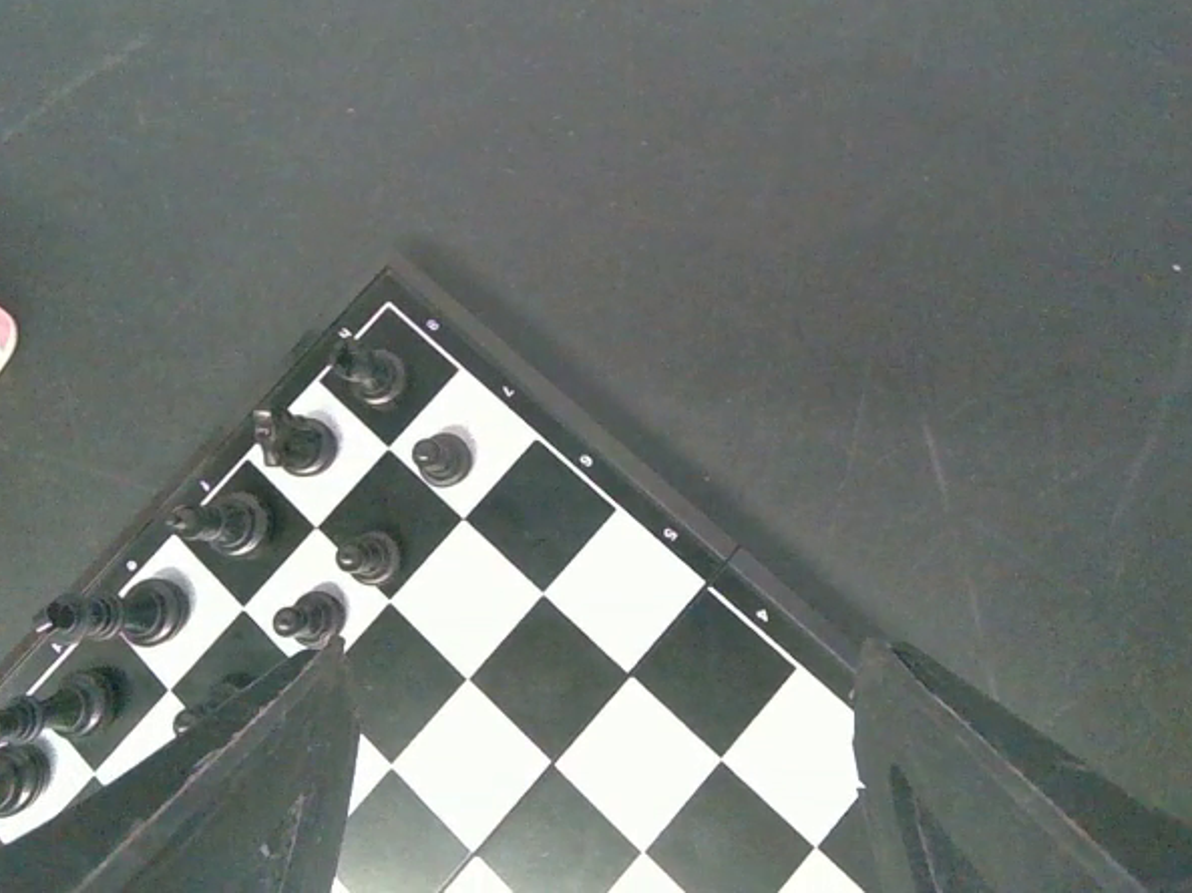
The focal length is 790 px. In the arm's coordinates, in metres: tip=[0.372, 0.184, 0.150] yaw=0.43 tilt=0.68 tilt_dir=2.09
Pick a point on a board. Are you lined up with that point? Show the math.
Board: at (596, 712)
Spot straight below the gripper: (636, 633)
Error right in the picture ≈ -0.011 m
Error up in the picture ≈ -0.021 m
Picture right, in the arm's axes = (cos(yaw), sin(yaw)) = (cos(0.43), sin(0.43)) = (0.909, 0.417)
Picture up, in the arm's axes = (-sin(yaw), cos(yaw)) = (-0.417, 0.909)
Move = error right × picture right + error up × picture up = -0.011 × (0.909, 0.417) + (-0.021) × (-0.417, 0.909) = (-0.001, -0.024) m
New position = tip + move = (0.372, 0.184) + (-0.001, -0.024) = (0.371, 0.160) m
Length of the move = √((-0.001)² + (-0.024)²) = 0.024 m
Lined up (within 0.02 m)? 0.024 ≥ 0.02, so no
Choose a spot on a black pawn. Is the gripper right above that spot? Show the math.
Black pawn: at (314, 620)
Spot straight below the gripper: (636, 633)
Error right in the picture ≈ -0.088 m
Error up in the picture ≈ 0.003 m
Picture right, in the arm's axes = (cos(yaw), sin(yaw)) = (cos(0.43), sin(0.43)) = (0.909, 0.417)
Picture up, in the arm's axes = (-sin(yaw), cos(yaw)) = (-0.417, 0.909)
Move = error right × picture right + error up × picture up = -0.088 × (0.909, 0.417) + 0.003 × (-0.417, 0.909) = (-0.081, -0.034) m
New position = tip + move = (0.372, 0.184) + (-0.081, -0.034) = (0.291, 0.150) m
Length of the move = √((-0.081)² + (-0.034)²) = 0.088 m
Lined up (within 0.02 m)? 0.088 ≥ 0.02, so no
